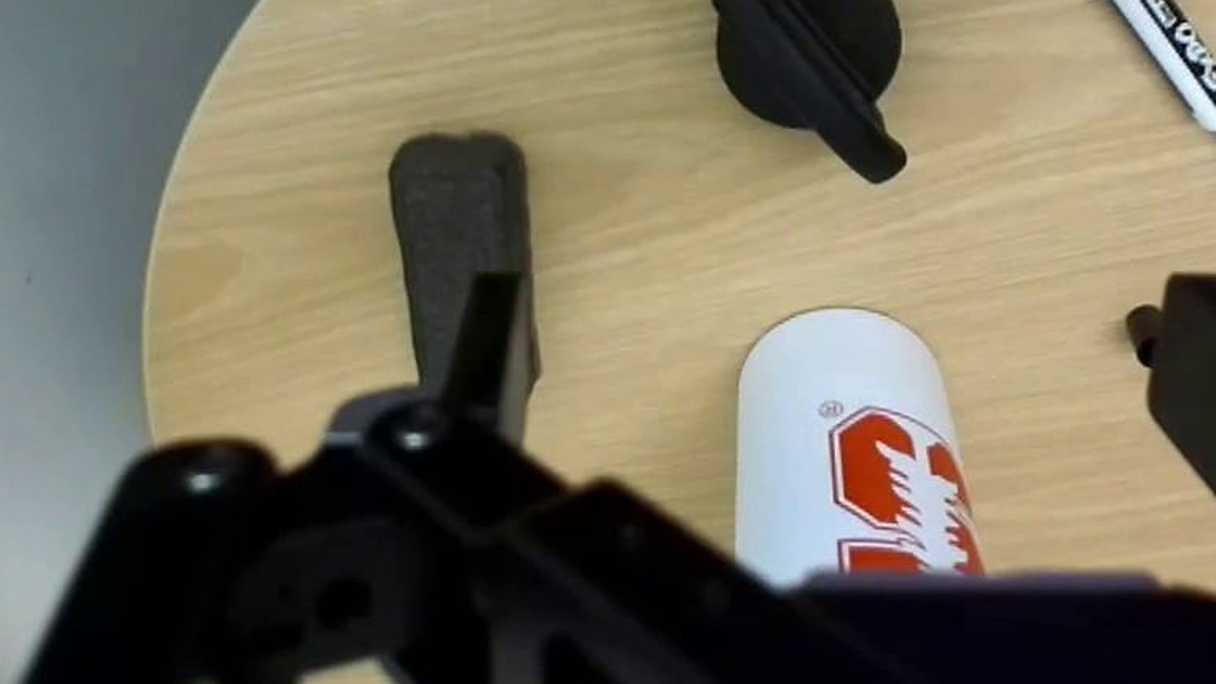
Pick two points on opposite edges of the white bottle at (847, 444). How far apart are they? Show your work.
True size ≈ 8.8 cm
Edges: (739, 451), (957, 438)
Size in the image = √((957 − 739)² + (451 − 438)²) = 218 px
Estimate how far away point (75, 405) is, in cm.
63.7
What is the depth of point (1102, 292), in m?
0.49
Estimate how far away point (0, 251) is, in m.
0.63
